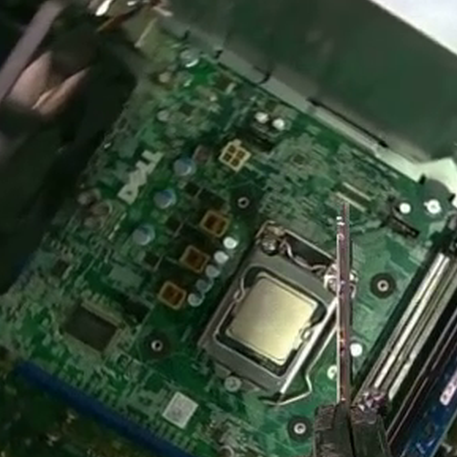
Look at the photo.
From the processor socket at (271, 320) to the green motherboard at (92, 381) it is 3.3 inches.
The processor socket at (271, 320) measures 1.9 inches across.
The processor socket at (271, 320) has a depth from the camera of 11.0 inches.
